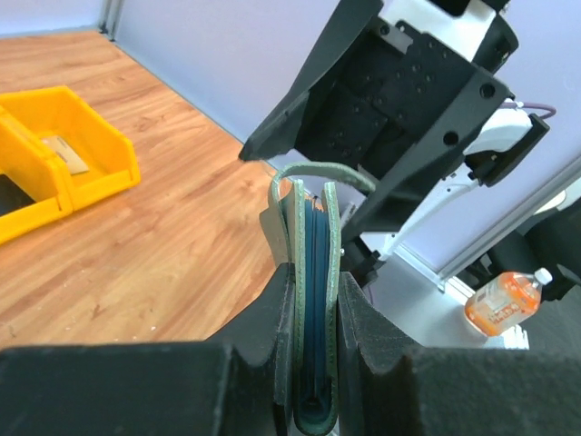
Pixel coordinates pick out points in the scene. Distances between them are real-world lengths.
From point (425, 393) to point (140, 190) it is 697 millimeters.
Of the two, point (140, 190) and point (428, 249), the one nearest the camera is point (140, 190).
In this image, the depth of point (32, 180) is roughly 550 millimeters.
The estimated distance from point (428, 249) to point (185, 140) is 613 millimeters.
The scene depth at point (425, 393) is 30 millimeters.
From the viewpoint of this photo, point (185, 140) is 820 millimeters away.
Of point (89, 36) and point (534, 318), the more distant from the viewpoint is point (534, 318).
